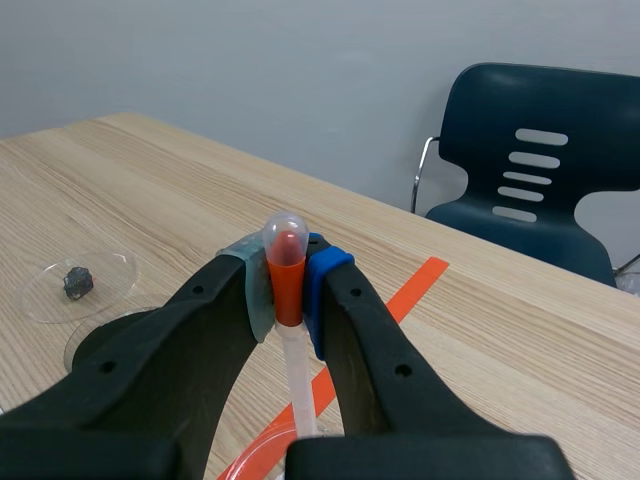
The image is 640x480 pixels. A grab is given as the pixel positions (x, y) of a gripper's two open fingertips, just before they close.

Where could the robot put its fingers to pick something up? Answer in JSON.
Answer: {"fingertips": [[45, 293], [114, 283]]}

